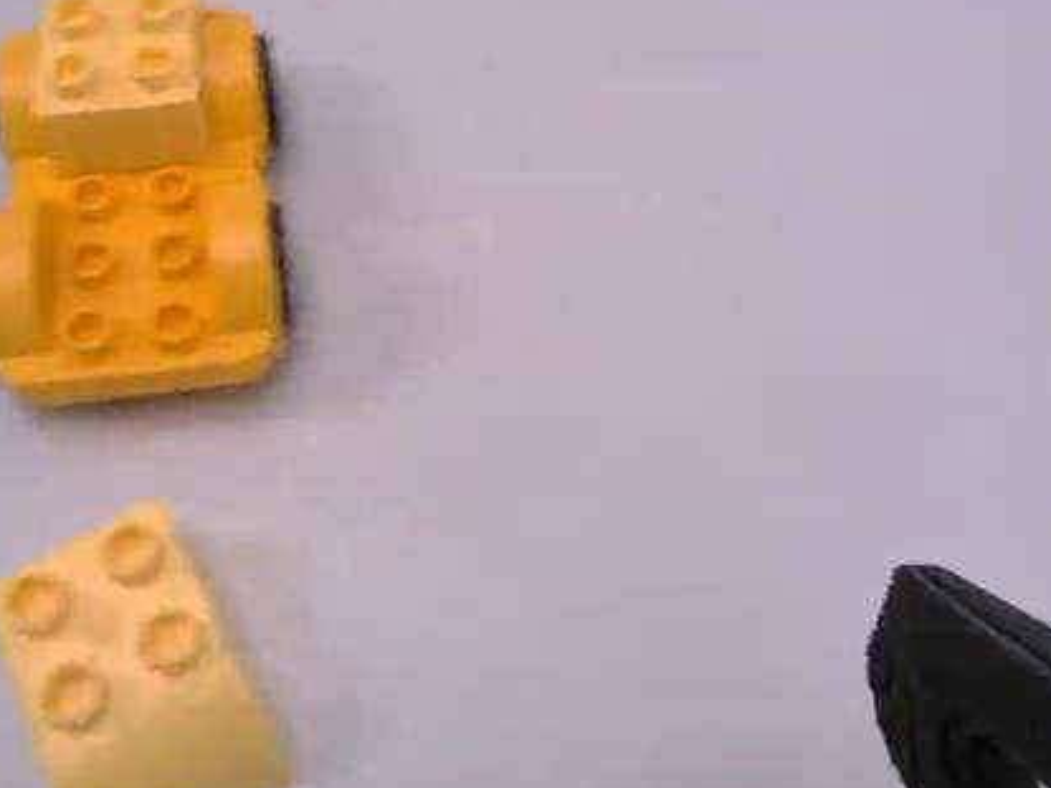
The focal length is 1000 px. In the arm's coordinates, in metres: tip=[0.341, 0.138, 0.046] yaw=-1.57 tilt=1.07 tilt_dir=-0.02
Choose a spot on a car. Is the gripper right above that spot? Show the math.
Car: pixel (132, 267)
Spot straight below the gripper: (391, 768)
Gap right in the picture ~ -0.051 m
Gap up in the picture ~ 0.085 m
Picture right, in the arm's axes = (cos(yaw), sin(yaw)) = (cos(-1.57), sin(-1.57)) = (0.001, -1.000)
Picture up, in the arm's axes = (-sin(yaw), cos(yaw)) = (1.000, 0.001)
Move = gap right * picture right + gap up * picture up = -0.051 * (0.001, -1.000) + 0.085 * (1.000, 0.001) = (0.085, 0.051) m
New position = tip + move = (0.341, 0.138) + (0.085, 0.051) = (0.426, 0.189) m
Length of the move = sqrt(0.085**2 + 0.051**2) = 0.099 m
Lined up (within 0.02 m)? 0.099 >= 0.02, so no
